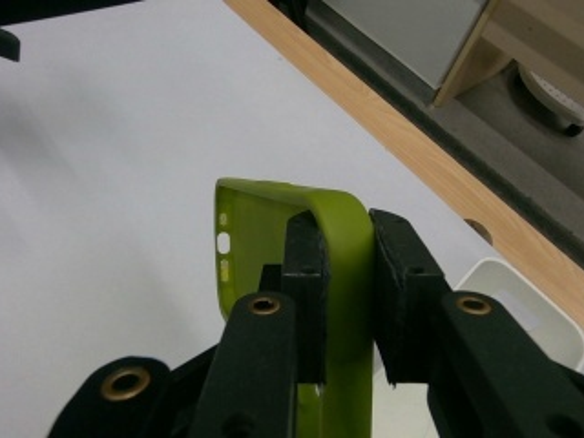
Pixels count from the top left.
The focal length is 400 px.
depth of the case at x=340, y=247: 8.8 centimeters
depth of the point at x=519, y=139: 162.2 centimeters
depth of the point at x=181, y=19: 58.0 centimeters
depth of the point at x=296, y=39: 63.2 centimeters
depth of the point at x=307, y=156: 46.6 centimeters
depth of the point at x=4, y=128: 41.5 centimeters
